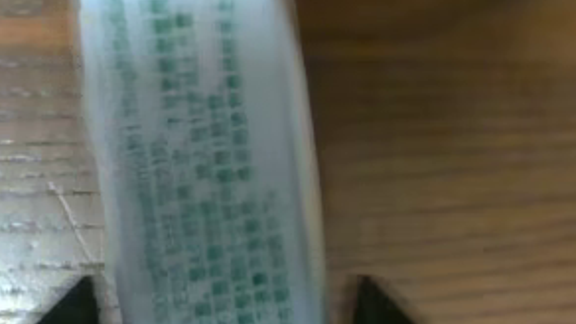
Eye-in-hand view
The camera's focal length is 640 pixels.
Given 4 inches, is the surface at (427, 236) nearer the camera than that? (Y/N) N
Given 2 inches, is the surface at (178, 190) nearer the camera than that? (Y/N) N
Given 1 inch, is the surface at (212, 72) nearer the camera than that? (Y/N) N
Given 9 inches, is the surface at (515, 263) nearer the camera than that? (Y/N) Y
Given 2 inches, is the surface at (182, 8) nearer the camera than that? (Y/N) N
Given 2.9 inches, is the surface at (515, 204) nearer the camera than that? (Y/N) N
